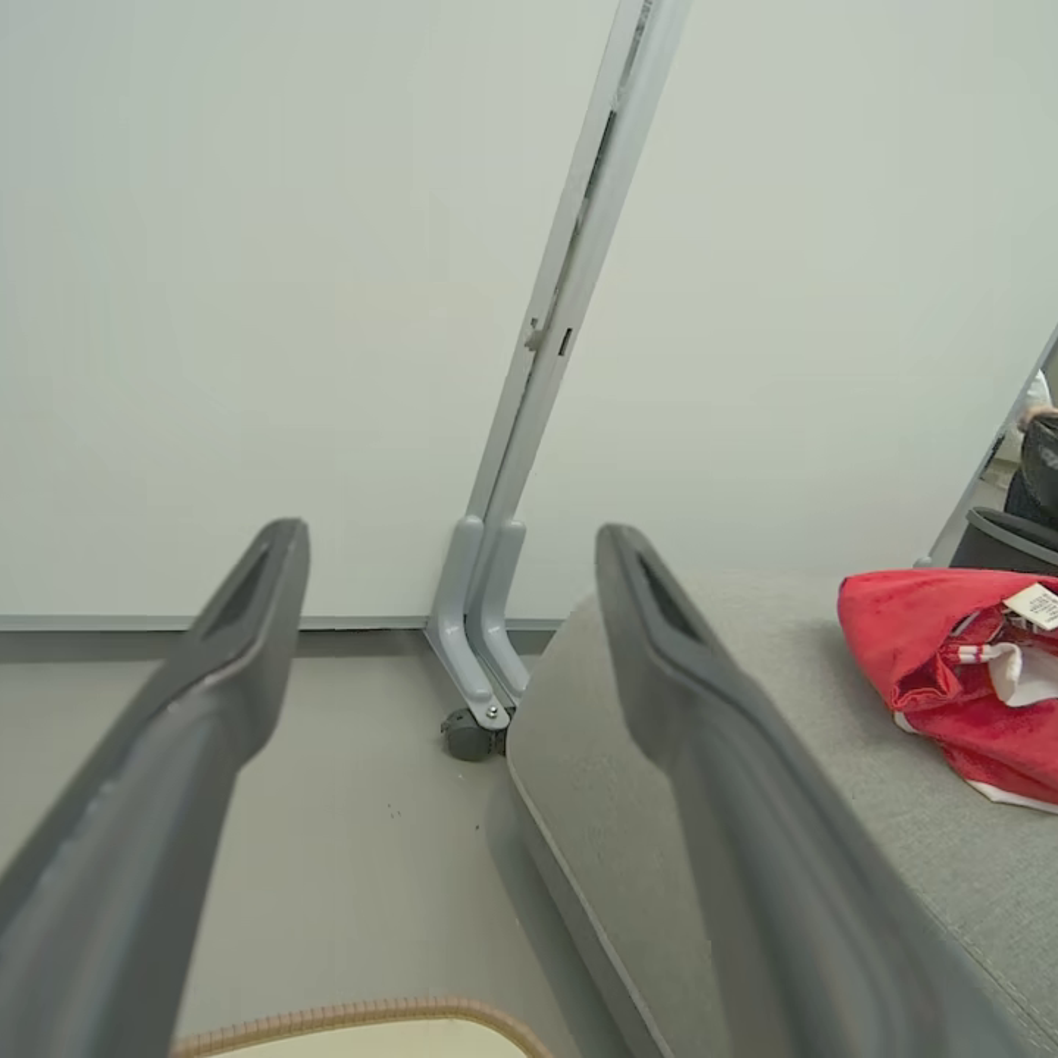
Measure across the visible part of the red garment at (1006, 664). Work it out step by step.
Actual size ≈ 13.9 cm
Edges: (980, 791), (1025, 575)
Size in the image = √((1025 - 980)² + (791 - 575)²) = 221 px
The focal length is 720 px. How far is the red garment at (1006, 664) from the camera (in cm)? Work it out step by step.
Depth = focal length × actual size / size in the image = 720 × 13.9 / 221 = 45.3 cm
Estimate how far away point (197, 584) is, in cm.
83.3
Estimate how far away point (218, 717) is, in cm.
7.4
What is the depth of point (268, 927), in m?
0.616
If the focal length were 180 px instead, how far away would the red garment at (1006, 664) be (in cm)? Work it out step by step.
Depth = focal length × actual size / size in the image = 180 × 13.9 / 221 = 11.3 cm
